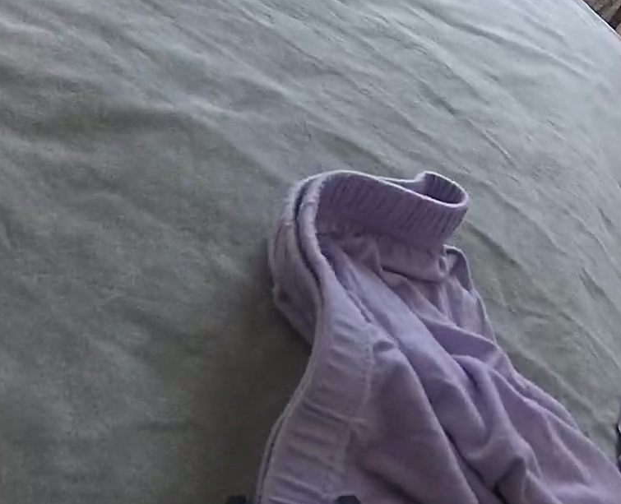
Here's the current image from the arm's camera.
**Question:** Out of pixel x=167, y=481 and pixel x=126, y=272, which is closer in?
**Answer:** Pixel x=167, y=481.

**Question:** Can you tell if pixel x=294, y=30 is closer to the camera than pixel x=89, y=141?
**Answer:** No.

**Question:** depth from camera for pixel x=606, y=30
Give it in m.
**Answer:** Approximately 1.275 m.

